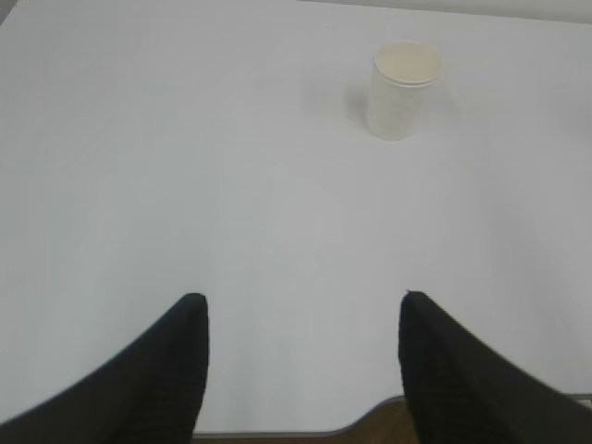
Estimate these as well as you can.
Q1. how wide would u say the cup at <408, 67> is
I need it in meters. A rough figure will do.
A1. 0.06 m

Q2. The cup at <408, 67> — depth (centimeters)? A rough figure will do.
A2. 48 cm

